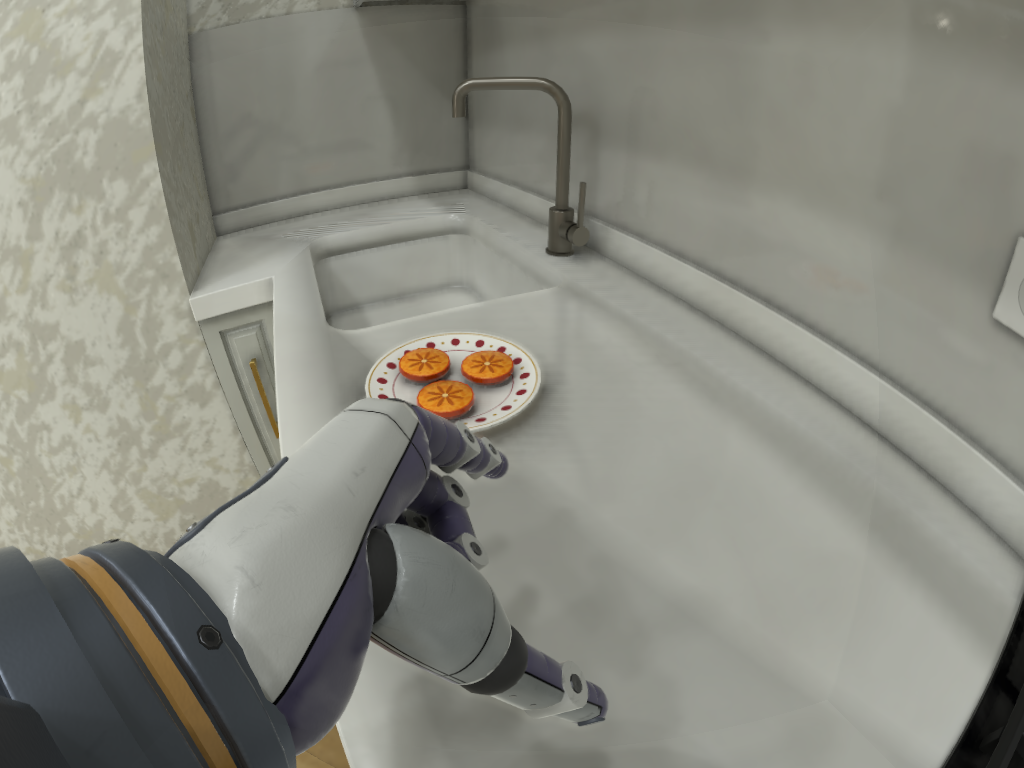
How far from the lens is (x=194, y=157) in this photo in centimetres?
86.7

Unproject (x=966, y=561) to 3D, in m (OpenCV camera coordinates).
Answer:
(0.423, 0.165, 0.264)

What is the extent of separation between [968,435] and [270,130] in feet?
4.88

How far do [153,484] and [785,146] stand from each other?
137.7 cm

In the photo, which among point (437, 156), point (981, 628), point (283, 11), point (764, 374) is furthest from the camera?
point (437, 156)

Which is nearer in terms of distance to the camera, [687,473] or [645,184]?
[687,473]

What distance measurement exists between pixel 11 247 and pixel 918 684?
4.430ft

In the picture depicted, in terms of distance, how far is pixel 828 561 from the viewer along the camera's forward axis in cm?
29.6

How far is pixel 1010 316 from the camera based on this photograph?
24.8cm

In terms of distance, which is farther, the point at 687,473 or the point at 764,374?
the point at 764,374

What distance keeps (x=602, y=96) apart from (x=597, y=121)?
49 mm

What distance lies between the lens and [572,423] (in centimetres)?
44.3

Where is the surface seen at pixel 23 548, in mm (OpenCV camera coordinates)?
(-1374, 463, 733)

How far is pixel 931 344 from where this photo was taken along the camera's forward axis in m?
0.34

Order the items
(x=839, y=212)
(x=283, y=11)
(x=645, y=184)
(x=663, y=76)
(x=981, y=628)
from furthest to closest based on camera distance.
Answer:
1. (x=283, y=11)
2. (x=645, y=184)
3. (x=663, y=76)
4. (x=839, y=212)
5. (x=981, y=628)

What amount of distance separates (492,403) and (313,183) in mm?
1028

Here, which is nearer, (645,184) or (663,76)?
(663,76)

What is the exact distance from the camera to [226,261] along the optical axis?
2.881ft

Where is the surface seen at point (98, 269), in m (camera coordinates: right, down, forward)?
(-0.773, -0.214, 0.614)

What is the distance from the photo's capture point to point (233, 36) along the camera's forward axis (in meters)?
0.80

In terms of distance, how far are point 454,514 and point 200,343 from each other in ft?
2.89

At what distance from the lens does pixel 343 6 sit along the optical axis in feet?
2.93

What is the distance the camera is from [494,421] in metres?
0.42
